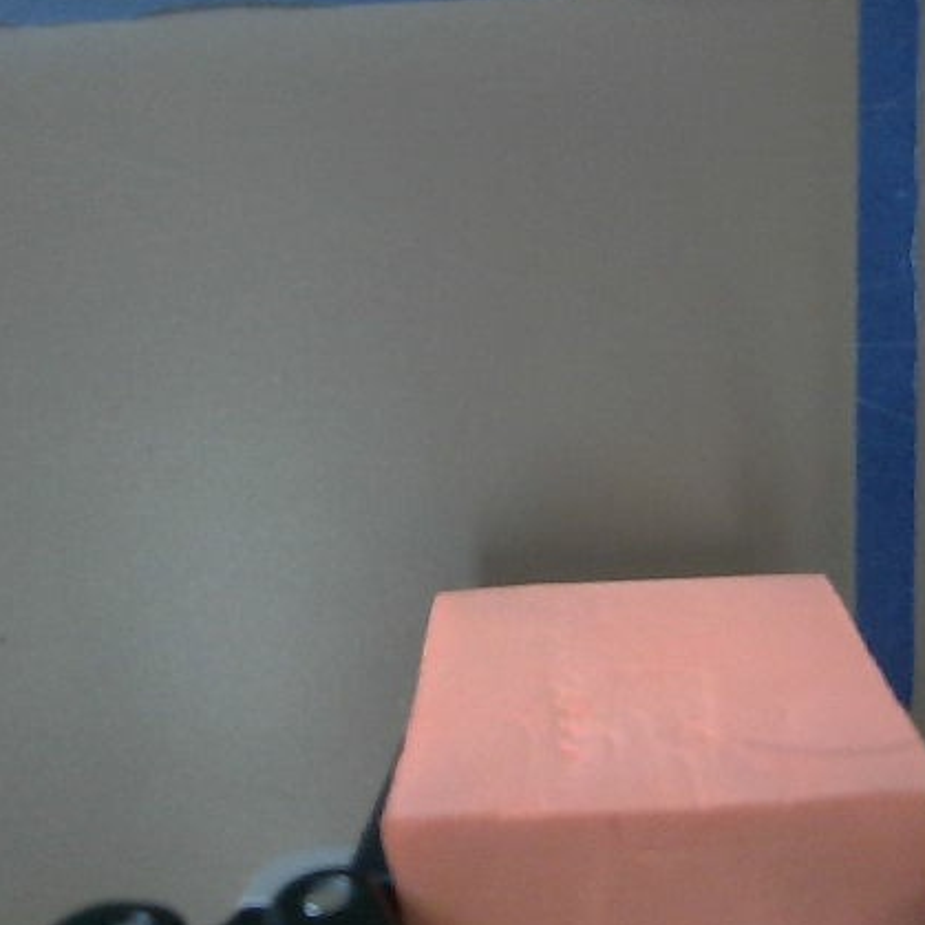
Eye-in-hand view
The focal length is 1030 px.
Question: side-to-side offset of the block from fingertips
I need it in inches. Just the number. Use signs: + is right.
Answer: -0.1

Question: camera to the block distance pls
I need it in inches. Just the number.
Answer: 4.8

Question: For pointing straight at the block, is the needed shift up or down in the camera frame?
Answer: up

